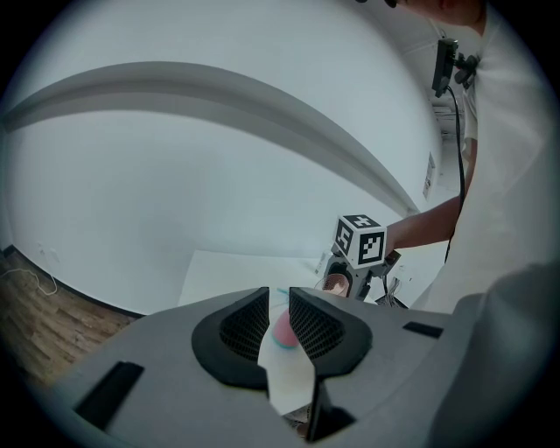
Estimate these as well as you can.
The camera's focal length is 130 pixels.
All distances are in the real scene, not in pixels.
How far does pixel (x=367, y=272) sit from pixel (x=316, y=241)?
0.648 m
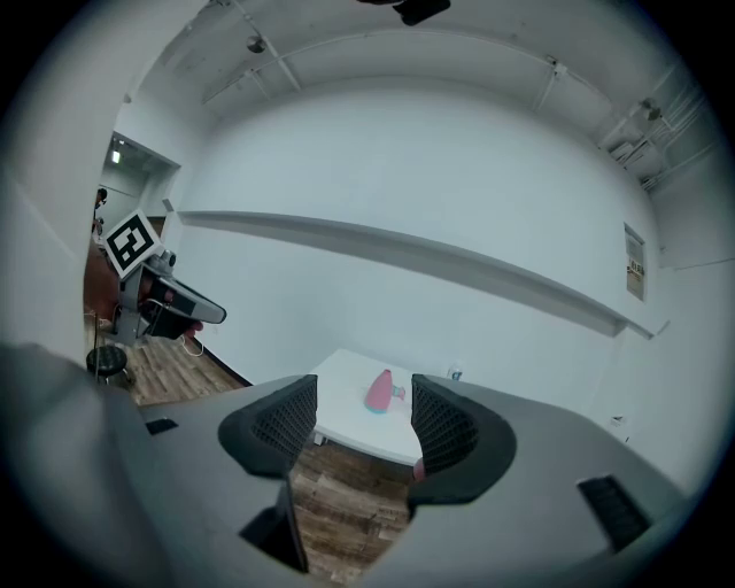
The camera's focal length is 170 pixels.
How far does pixel (x=455, y=318) sit from pixel (x=356, y=310)?
0.587 m
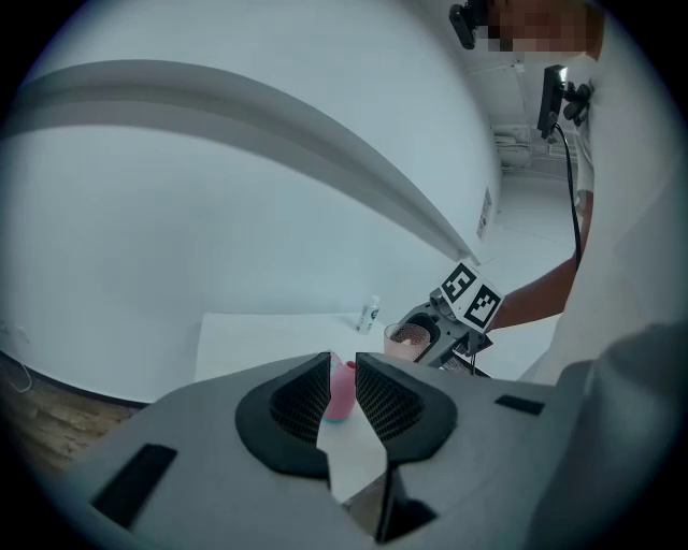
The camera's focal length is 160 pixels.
How far does pixel (x=482, y=202) sit from pixel (x=328, y=171)?
1.715 m
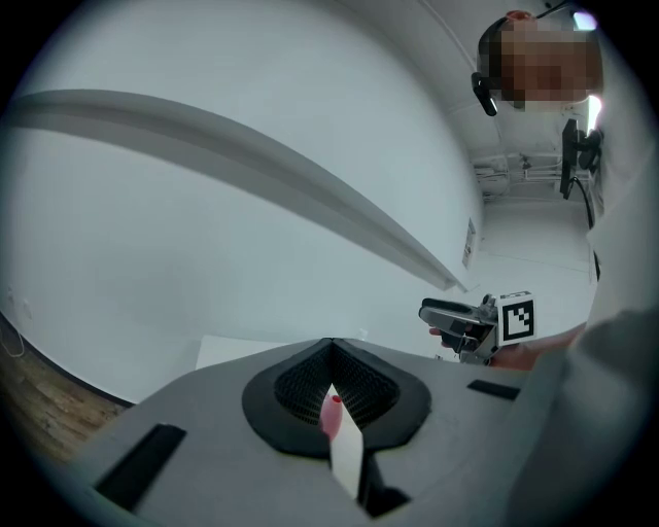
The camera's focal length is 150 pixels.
How far does pixel (x=459, y=191) sit from pixel (x=393, y=186)?
1.147 m
